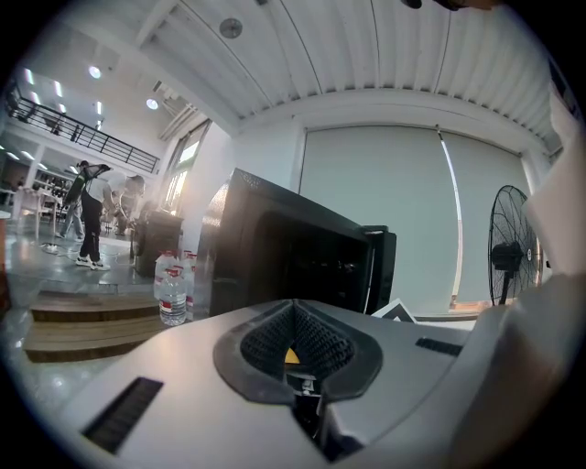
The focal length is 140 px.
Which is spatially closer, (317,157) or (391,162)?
(391,162)

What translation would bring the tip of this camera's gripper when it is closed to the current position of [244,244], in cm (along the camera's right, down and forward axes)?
(-5.8, -4.2, 2.6)

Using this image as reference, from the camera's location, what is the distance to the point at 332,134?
161.5cm

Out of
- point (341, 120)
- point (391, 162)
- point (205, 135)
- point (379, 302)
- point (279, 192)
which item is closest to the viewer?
point (279, 192)

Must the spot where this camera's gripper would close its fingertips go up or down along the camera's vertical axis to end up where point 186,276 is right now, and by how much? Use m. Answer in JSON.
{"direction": "down", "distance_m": 0.397}

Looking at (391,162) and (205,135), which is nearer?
(391,162)

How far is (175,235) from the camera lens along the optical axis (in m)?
1.702

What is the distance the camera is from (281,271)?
0.540 m

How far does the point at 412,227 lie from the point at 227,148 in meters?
2.962

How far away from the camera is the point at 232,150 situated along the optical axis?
206.3 cm

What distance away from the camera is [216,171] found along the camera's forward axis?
2136 mm

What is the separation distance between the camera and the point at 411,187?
117.7cm

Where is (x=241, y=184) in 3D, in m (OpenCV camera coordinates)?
(-0.054, -0.050, 0.133)

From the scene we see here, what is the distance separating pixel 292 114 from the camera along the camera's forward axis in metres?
1.638

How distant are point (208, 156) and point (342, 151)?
2593 millimetres

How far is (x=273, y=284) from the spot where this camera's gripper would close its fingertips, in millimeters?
443

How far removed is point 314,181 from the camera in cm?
162.3

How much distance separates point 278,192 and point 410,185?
5.532ft

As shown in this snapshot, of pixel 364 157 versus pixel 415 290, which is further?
pixel 364 157

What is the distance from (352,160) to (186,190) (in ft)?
10.714

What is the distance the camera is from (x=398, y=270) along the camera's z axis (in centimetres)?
114.7

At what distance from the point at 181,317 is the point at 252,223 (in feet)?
5.288

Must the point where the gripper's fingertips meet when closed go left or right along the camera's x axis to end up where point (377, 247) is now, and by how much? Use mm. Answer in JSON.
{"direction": "right", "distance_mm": 219}

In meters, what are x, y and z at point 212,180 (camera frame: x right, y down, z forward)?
(-1.413, -0.915, 2.132)

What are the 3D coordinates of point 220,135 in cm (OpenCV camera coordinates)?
(-155.6, -207.5, 236.2)

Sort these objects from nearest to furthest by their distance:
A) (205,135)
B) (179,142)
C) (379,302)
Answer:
(379,302) → (205,135) → (179,142)

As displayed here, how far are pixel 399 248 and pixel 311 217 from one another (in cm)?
141.2
